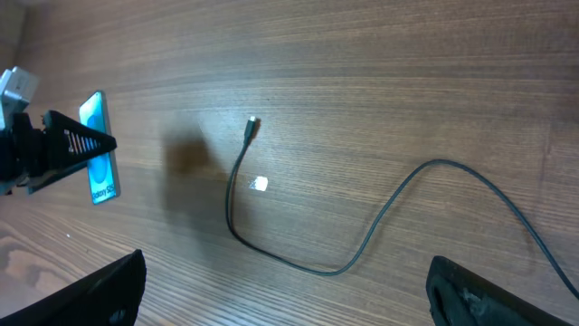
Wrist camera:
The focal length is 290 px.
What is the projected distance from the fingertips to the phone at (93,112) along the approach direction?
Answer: about 12.1 inches
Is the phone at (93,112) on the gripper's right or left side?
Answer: left
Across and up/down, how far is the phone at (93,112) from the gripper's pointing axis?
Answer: left 10.2 inches and down 1.2 inches
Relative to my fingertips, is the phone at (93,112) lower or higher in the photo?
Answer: higher
